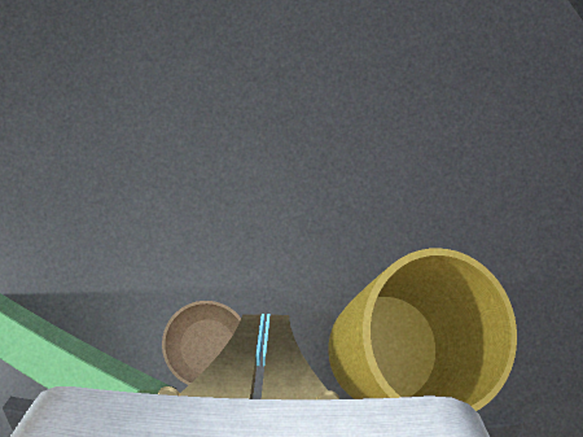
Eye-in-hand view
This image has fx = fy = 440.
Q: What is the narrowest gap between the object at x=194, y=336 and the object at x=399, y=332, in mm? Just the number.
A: 64
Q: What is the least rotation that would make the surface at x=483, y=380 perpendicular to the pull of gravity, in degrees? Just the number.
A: 90
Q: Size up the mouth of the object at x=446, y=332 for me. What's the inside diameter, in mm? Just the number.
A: 98
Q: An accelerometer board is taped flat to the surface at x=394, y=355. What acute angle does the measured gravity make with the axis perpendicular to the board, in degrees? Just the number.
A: 0
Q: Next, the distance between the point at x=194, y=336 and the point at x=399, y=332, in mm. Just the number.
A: 174
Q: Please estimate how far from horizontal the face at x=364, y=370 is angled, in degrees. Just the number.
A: 89
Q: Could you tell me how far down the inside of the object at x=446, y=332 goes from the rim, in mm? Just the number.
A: 116
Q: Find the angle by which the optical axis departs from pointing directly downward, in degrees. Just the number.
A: 23
